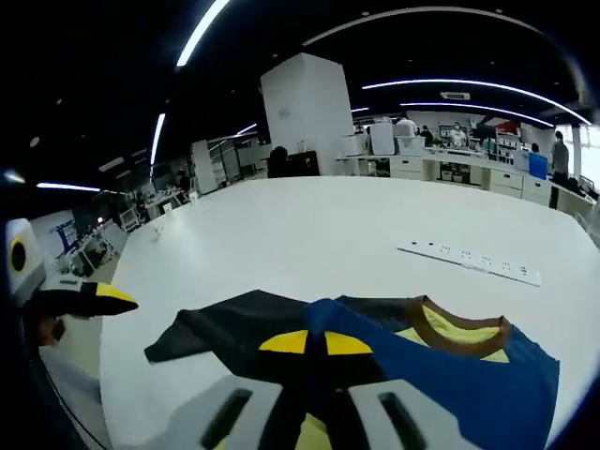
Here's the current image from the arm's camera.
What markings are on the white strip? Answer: It has a row of small dark holes along its top.
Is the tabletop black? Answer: No, it's white.
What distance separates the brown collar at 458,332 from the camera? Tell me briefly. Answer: Depth: 0.152 meters.
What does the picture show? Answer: A wide-angle view of a robot gripper over a shirt lying on a large white table, with people and counters in the room behind.
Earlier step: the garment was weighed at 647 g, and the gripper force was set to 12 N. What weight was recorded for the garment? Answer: 647 g
